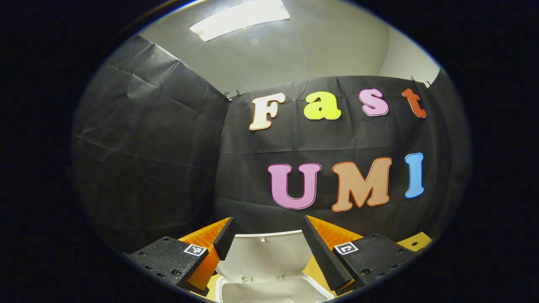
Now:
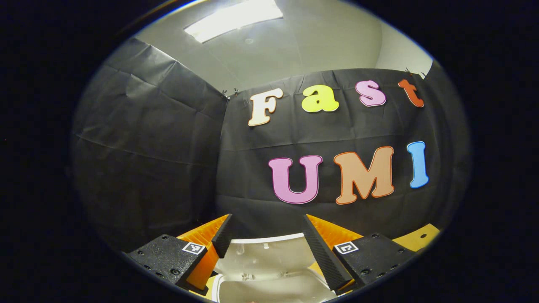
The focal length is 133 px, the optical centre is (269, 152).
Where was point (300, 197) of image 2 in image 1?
[297, 203]
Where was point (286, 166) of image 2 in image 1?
[285, 172]
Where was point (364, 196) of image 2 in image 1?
[359, 204]
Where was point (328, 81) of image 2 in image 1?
[332, 88]
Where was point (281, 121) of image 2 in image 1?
[282, 127]
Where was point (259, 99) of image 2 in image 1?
[261, 102]
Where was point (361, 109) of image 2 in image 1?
[362, 118]
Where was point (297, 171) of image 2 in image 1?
[296, 177]
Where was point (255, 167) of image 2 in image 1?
[254, 172]
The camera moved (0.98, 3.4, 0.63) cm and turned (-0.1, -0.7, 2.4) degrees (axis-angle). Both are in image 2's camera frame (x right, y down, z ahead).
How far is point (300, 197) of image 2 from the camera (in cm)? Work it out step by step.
In image 1: (297, 203)
Lens distortion: too large to triangulate
Depth ≈ 62.7 cm
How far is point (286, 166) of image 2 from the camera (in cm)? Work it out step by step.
In image 1: (285, 172)
Lens distortion: small
Corrected for the turn = (285, 172) rotated by (0.1, 0.7, -2.4) degrees = (287, 171)
Disparity in y = 171 - 166 = 5 px, too small to triangulate
Depth ≈ 69.4 cm
